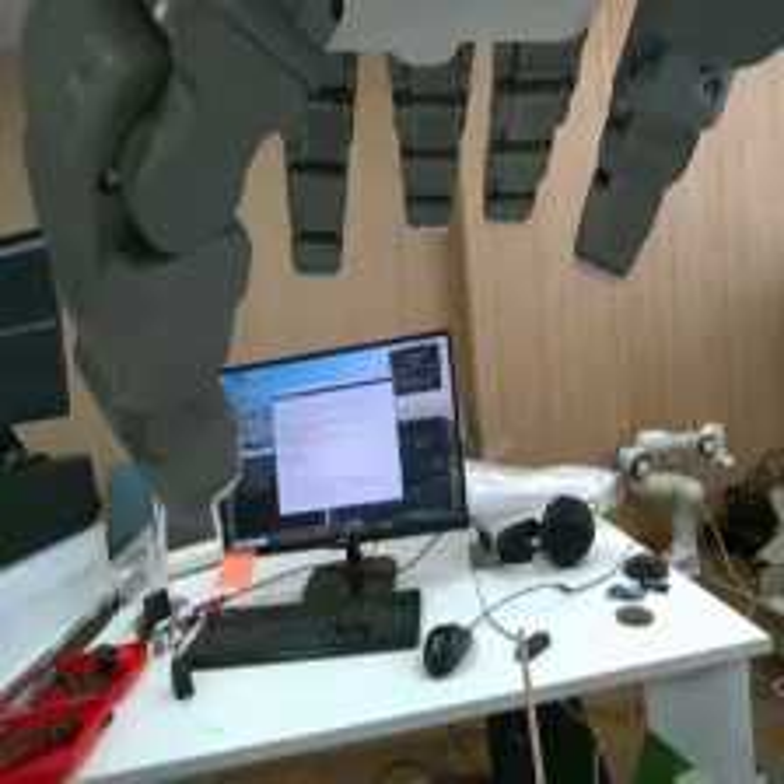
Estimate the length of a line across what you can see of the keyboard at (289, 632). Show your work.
Real size: about 41.9 cm
Opposite edges: (192, 642), (419, 619)
Size in pixels = sqrt((419 - 192)^2 + (642 - 619)^2) = 228 px
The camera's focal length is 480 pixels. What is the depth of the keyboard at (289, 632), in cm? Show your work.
Distance from the camera = focal length * real size / size in pixels = 480 * 41.9 / 228 = 88.2 cm
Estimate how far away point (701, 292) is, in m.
2.688
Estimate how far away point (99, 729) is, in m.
0.710
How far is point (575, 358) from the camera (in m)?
2.500
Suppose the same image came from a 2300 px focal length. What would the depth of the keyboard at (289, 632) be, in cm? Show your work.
Distance from the camera = focal length * real size / size in pixels = 2300 * 41.9 / 228 = 422.7 cm
